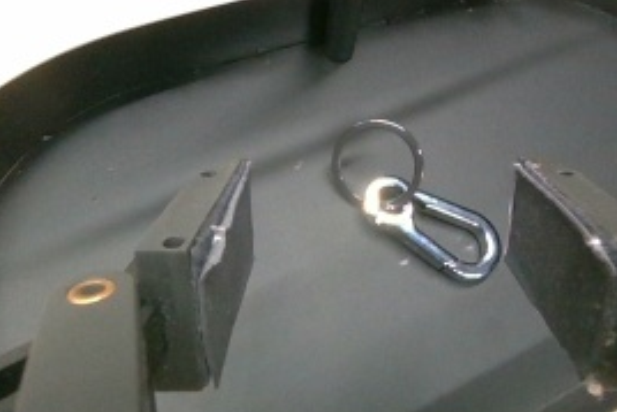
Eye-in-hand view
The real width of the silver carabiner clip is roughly 20 mm.
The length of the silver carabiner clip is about 49 mm.
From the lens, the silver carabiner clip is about 165 mm away.
